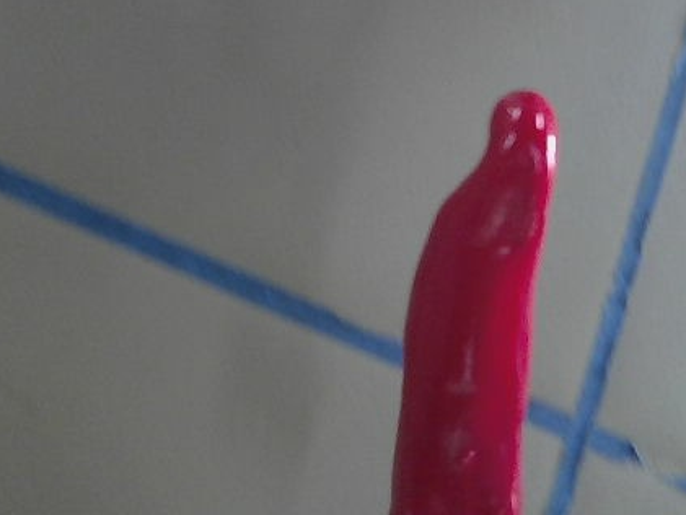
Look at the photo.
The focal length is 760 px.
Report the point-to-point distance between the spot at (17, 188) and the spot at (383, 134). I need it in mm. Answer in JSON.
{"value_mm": 151}
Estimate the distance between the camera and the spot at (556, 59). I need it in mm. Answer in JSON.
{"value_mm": 339}
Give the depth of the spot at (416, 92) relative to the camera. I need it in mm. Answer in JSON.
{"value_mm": 335}
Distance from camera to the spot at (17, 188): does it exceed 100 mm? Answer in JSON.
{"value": true}
